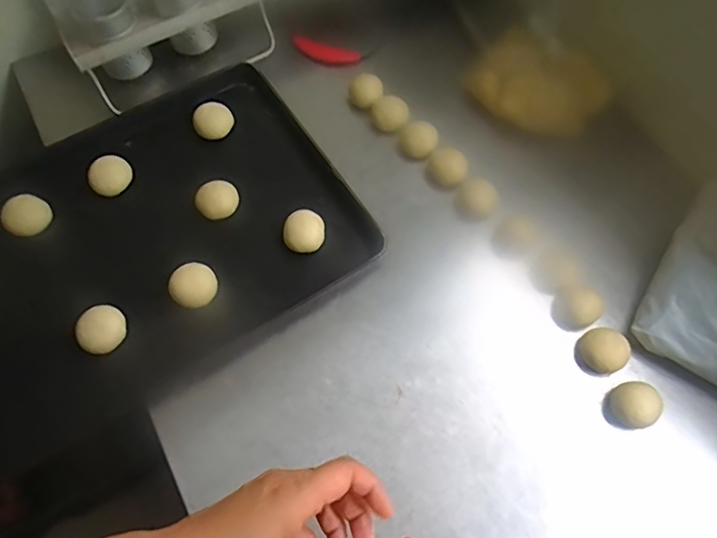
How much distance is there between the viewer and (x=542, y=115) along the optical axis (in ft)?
2.59

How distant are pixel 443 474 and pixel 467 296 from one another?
22.5cm

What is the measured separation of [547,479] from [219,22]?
2.613 feet

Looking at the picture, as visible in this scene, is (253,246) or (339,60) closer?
(253,246)

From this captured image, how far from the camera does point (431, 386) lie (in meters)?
0.66

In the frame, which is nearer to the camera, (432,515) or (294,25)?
(432,515)

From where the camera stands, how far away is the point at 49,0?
0.80 metres

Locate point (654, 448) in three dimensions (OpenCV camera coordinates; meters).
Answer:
(0.353, 0.214, 0.636)

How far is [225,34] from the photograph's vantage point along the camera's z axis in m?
0.85

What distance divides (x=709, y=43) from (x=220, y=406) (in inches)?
32.44

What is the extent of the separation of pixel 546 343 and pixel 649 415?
13.8 centimetres

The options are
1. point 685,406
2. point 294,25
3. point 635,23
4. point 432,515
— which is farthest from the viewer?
point 294,25

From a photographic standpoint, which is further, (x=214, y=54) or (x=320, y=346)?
(x=214, y=54)

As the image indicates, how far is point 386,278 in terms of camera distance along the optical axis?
28.24 inches

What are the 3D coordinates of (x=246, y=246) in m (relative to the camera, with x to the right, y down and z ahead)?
(-0.154, -0.030, 0.731)

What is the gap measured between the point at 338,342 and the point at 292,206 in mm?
204

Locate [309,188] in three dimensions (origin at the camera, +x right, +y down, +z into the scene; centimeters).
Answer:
(-6.9, -11.4, 75.5)

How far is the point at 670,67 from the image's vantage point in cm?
77.3

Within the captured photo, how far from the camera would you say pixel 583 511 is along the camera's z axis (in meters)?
0.59

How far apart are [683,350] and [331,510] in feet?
1.59

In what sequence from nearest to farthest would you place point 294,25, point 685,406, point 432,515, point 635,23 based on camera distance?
point 432,515 < point 685,406 < point 635,23 < point 294,25

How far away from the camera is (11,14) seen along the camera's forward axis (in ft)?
2.58

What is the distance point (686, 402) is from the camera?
65.6 centimetres
